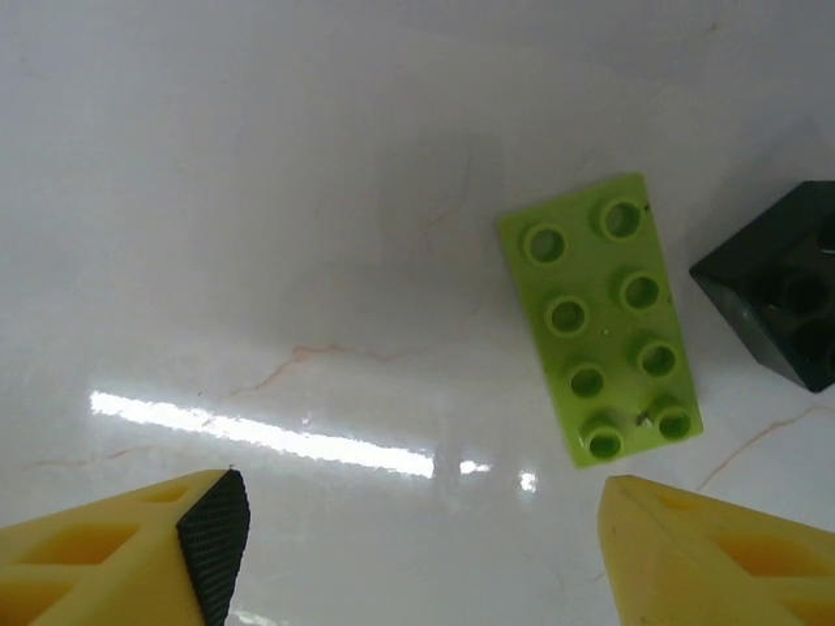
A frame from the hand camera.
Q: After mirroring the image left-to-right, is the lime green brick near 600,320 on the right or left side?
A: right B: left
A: B
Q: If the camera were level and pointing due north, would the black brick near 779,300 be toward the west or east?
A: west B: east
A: B
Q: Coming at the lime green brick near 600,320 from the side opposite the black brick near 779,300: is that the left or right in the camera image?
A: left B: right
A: A
